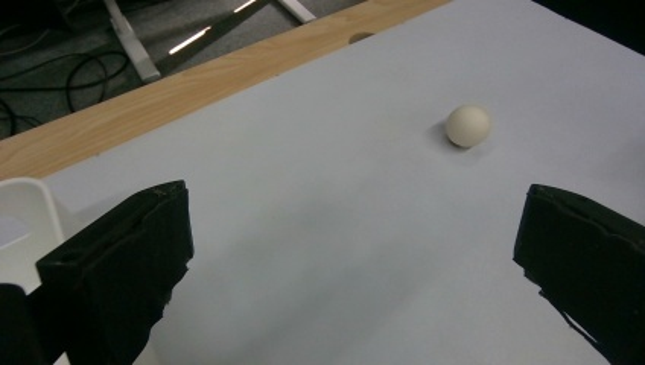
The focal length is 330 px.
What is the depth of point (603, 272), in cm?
6.3
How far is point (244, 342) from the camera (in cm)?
22.2
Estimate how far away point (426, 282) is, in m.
0.249
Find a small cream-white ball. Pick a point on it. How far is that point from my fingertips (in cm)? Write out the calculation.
Where the fingertips would meet: at (350, 204), depth ≈ 11.4 cm
Small cream-white ball: at (469, 125), depth ≈ 29.9 cm
Forward = object depth - fingertip depth = 29.9 - 11.4 = 18.5 cm
Right of the fingertips ≈ 12.3 cm
Down from the fingertips ≈ -6.0 cm
Total distance = √(forward² + right² + down²) = √(18.5² + 12.3² + (-6.0)²) = 23.0 cm
